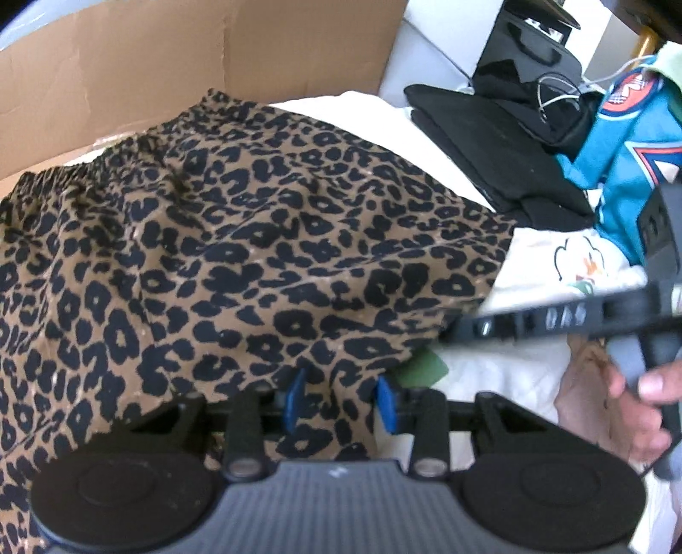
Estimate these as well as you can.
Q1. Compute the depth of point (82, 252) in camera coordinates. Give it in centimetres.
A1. 18.1 centimetres or so.

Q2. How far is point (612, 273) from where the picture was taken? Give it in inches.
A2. Looks like 12.0 inches.

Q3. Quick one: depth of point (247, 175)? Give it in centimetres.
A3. Point (247, 175) sits about 26.0 centimetres away.

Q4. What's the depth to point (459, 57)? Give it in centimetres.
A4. Around 43.1 centimetres.

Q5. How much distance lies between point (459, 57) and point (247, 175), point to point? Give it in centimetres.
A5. Somewhere around 48.2 centimetres.

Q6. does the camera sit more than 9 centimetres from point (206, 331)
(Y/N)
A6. Y.

